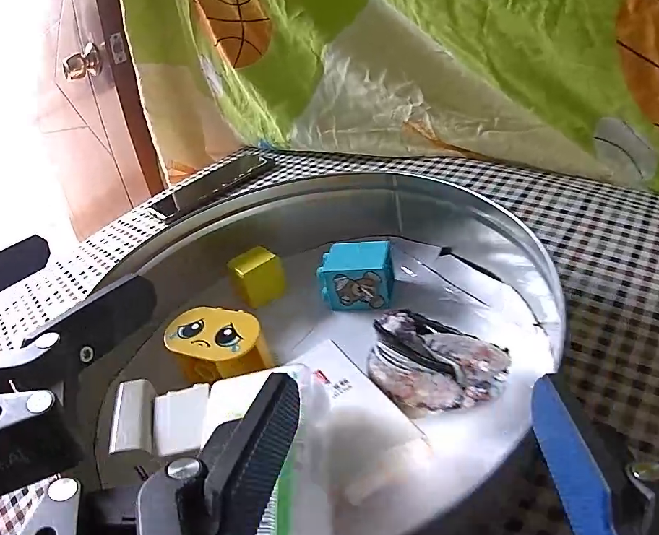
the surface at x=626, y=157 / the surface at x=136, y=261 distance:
0.404 metres
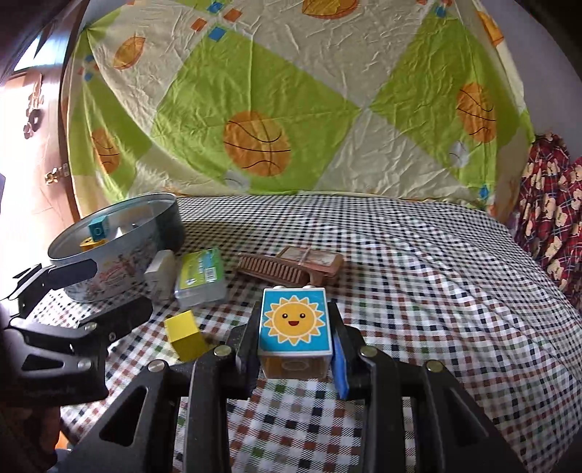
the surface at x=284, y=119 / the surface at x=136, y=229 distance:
0.366 metres
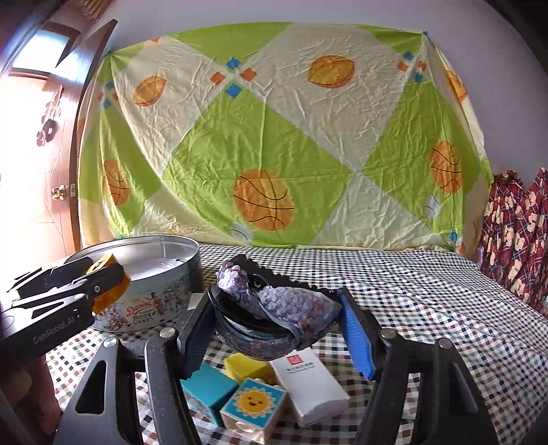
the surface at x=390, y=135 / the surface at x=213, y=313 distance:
0.583 metres
